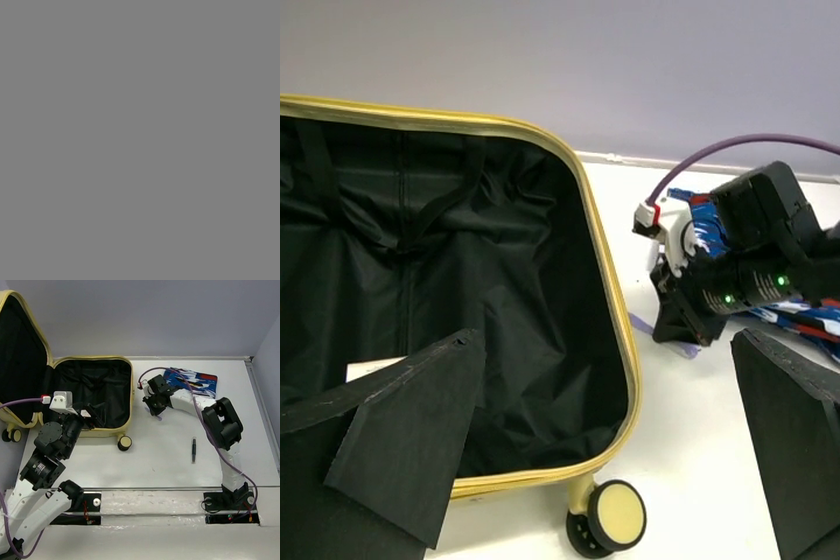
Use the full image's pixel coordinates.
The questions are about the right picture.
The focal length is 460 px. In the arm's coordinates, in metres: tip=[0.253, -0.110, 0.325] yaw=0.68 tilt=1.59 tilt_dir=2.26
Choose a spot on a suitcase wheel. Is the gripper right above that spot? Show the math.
Suitcase wheel: at (608, 516)
Spot straight below the gripper: (510, 540)
Offset right in the image ≈ 0.071 m
Offset up in the image ≈ 0.012 m
Image right, in the arm's axes = (cos(yaw), sin(yaw)) = (cos(0.68), sin(0.68)) = (0.778, 0.629)
Image up, in the arm's axes = (-sin(yaw), cos(yaw)) = (-0.629, 0.778)
Move = offset right × image right + offset up × image up = 0.071 × (0.778, 0.629) + 0.012 × (-0.629, 0.778) = (0.048, 0.054) m
Target = tip + move = (0.253, -0.110) + (0.048, 0.054) = (0.301, -0.056) m
Length of the move = √(0.048² + 0.054²) = 0.072 m
Lined up (within 0.02 m)? 0.072 ≥ 0.02, so no
